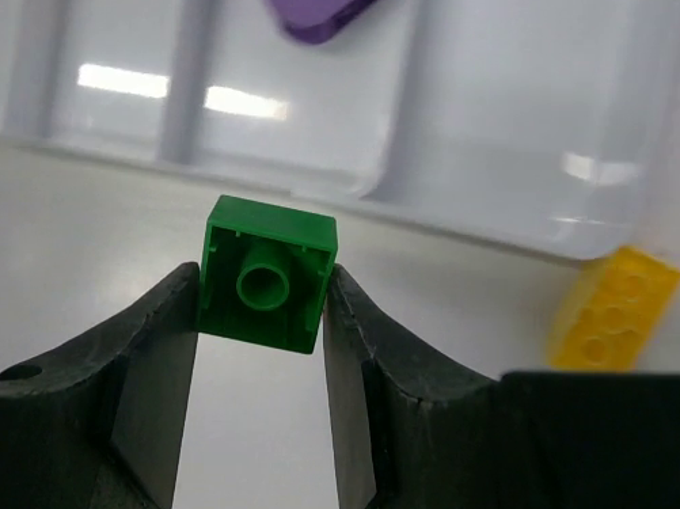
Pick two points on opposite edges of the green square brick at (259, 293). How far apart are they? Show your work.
Real size ≈ 3.8 cm
Edge pixels: (250, 342), (278, 207)
Size in pixels = sqrt((278 - 250)^2 + (342 - 207)^2) = 138 px
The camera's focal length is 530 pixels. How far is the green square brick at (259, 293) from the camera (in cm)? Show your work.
Depth = focal length * real size / size in pixels = 530 * 3.8 / 138 = 14.6 cm
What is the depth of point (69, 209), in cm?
29.0
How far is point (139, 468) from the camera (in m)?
0.08
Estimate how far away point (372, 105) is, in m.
0.26
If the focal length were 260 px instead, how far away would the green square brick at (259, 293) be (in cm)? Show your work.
Depth = focal length * real size / size in pixels = 260 * 3.8 / 138 = 7.2 cm
